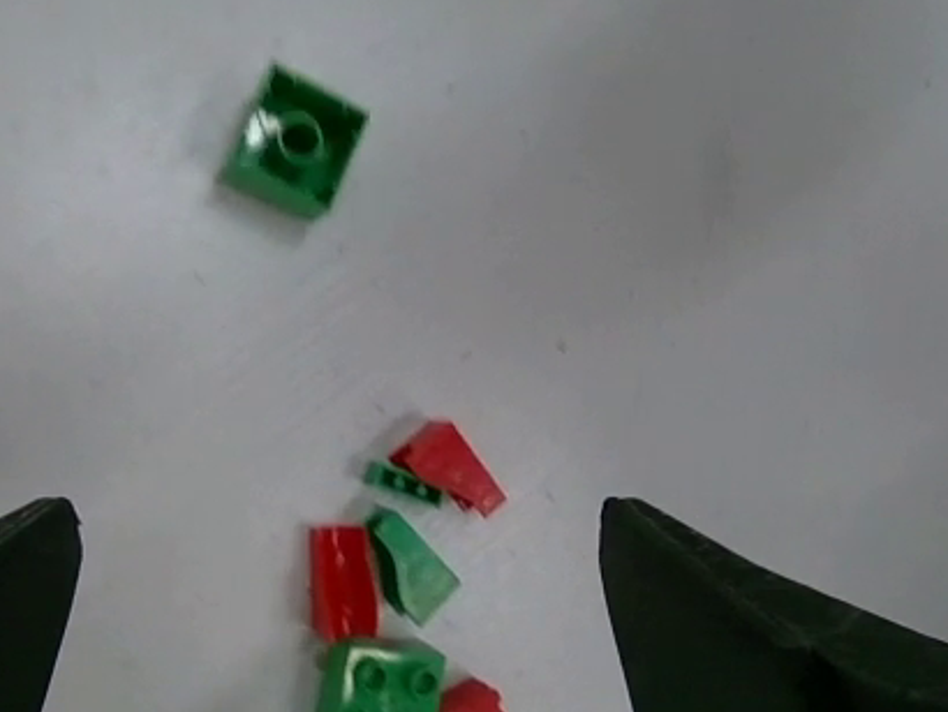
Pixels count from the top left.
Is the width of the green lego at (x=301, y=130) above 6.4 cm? No
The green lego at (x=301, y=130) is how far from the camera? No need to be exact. 26 cm
